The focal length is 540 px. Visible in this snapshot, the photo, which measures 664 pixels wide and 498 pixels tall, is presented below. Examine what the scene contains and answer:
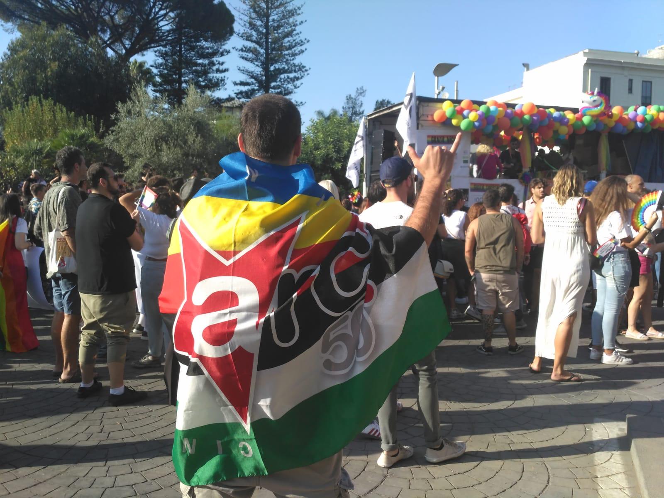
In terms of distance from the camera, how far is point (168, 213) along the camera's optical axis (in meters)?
5.66

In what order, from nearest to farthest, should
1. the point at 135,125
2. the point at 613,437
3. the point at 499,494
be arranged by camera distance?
the point at 499,494
the point at 613,437
the point at 135,125

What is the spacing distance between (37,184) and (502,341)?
23.8 feet

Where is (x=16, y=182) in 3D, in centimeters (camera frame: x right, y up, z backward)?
(-1085, 228, -1847)

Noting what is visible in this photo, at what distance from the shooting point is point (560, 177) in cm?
510

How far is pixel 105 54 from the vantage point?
35094 millimetres

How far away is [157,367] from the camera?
19.2ft

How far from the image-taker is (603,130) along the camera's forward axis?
1113cm

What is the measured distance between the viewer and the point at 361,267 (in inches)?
62.1

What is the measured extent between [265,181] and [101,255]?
3.43 metres

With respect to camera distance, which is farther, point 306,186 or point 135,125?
point 135,125

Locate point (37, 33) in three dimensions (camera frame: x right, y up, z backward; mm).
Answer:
(-18464, 13500, -33625)

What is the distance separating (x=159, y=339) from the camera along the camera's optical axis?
5.86m

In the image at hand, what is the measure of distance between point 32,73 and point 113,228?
3451 cm

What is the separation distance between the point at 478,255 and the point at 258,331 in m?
5.08

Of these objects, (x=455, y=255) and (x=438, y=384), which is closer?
(x=438, y=384)

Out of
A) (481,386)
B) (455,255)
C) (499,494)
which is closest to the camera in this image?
(499,494)

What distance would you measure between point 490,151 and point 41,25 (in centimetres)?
3487

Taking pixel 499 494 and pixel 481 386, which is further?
pixel 481 386

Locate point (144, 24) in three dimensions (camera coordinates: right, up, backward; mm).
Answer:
(-13096, 15707, -37531)

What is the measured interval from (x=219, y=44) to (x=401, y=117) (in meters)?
33.8

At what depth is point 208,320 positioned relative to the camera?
4.91 feet

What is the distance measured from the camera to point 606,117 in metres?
10.9
